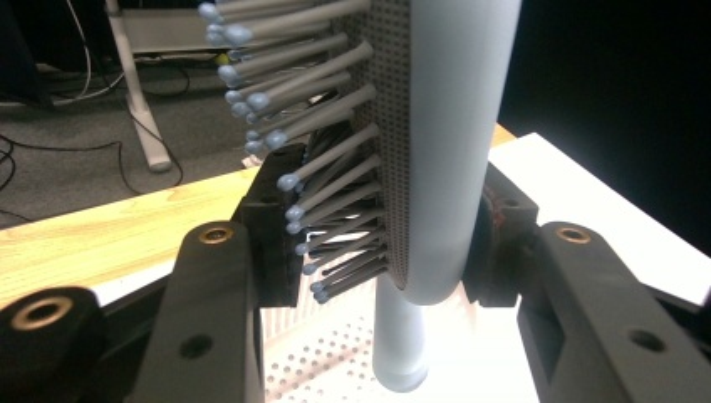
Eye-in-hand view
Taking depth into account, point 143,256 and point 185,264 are 0.28 meters apart.
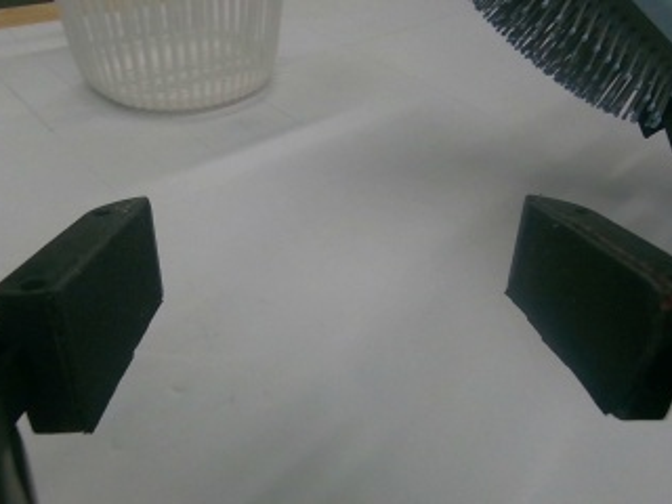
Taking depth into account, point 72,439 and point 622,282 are 0.15 meters apart.
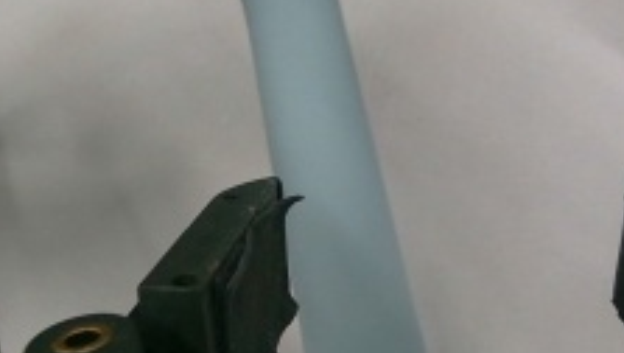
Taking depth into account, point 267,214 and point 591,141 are 0.18 meters apart.
